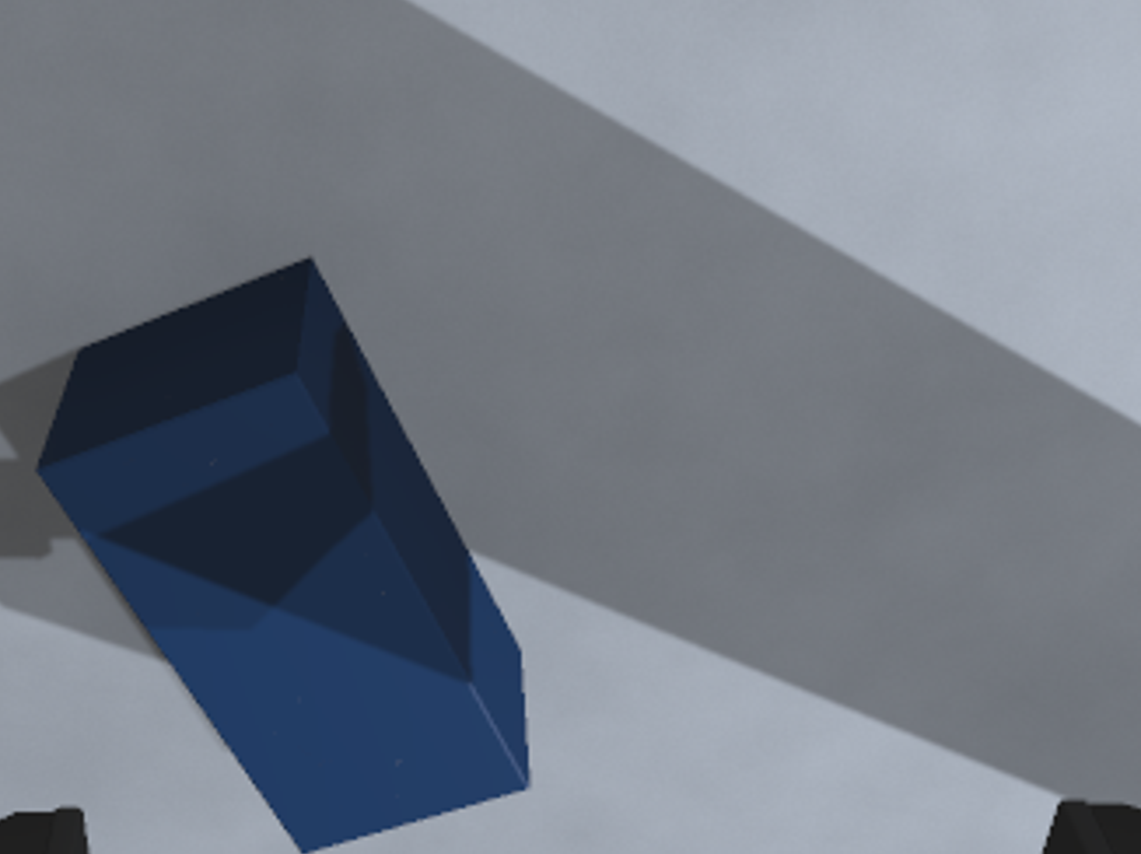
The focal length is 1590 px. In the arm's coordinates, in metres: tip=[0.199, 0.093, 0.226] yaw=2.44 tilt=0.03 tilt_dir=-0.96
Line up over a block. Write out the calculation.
Block: at (292, 558)
Going straight down, the gripper lands at: (502, 142)
Gap right in the picture ~ -0.035 m
Gap up in the picture ~ -0.060 m
Picture right, in the arm's axes = (cos(yaw), sin(yaw)) = (cos(2.44), sin(2.44)) = (-0.764, 0.645)
Picture up, in the arm's axes = (-sin(yaw), cos(yaw)) = (-0.645, -0.764)
Move = gap right * picture right + gap up * picture up = -0.035 * (-0.764, 0.645) + (-0.060) * (-0.645, -0.764) = (0.065, 0.023) m
Target = tip + move = (0.199, 0.093) + (0.065, 0.023) = (0.264, 0.116) m
Length of the move = sqrt(0.065**2 + 0.023**2) = 0.069 m
Already lined up (within 0.02 m)? 0.069 >= 0.02, so no
